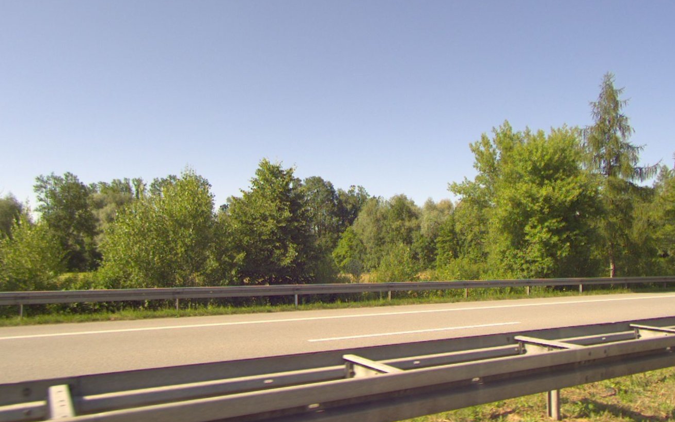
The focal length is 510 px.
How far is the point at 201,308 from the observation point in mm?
14650

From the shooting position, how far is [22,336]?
9381 mm

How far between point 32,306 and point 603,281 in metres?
29.9

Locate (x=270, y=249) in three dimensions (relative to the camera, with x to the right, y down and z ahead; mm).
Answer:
(-2696, 1490, 20018)

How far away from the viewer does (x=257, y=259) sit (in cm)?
1890

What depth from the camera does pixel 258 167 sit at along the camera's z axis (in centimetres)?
2022

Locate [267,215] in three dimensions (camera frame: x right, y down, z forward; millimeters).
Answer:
(-2561, 145, 18232)

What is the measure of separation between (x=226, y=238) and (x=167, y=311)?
12.8 ft

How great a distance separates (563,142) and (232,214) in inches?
722

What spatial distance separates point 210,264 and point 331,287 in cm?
421

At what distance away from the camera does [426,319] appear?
12202 millimetres

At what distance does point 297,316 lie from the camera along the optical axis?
12754 millimetres

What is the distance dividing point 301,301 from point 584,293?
42.1ft

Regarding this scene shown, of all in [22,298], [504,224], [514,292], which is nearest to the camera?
[22,298]

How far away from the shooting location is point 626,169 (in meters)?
33.9

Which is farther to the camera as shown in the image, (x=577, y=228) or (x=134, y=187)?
(x=577, y=228)

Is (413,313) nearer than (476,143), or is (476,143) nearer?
(413,313)

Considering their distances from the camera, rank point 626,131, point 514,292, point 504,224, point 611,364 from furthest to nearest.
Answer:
1. point 626,131
2. point 504,224
3. point 514,292
4. point 611,364

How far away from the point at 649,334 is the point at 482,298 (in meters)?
14.6

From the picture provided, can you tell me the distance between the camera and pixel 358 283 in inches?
718

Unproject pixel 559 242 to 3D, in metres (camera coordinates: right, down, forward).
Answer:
(11.18, 1.58, 26.38)

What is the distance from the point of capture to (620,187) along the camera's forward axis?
34372 mm

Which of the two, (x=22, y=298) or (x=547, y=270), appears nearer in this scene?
(x=22, y=298)
